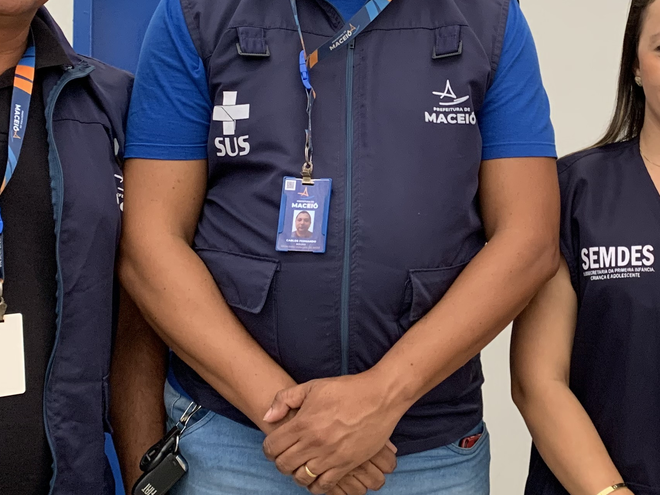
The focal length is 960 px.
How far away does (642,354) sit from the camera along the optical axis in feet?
4.89

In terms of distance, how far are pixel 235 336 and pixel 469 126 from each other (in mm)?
488

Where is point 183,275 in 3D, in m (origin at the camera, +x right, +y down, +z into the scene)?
(-0.22, 0.04, 1.51)

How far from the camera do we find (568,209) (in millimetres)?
1589

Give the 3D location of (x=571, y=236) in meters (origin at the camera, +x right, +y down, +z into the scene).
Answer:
(0.40, -0.02, 1.57)

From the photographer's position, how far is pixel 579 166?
162 cm

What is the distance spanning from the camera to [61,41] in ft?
5.28

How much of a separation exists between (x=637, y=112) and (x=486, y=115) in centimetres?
30

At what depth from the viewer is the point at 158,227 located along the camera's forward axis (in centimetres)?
156

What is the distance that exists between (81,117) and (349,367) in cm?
58

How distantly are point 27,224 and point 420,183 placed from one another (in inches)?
22.8

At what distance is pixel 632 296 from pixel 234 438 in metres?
0.66

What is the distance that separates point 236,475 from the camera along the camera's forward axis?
157 cm

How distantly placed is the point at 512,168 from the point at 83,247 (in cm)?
67

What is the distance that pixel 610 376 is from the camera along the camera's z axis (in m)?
1.52

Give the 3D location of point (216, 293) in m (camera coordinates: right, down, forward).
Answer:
(-0.17, 0.07, 1.52)

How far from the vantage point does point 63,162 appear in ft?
5.00

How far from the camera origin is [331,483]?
1466mm
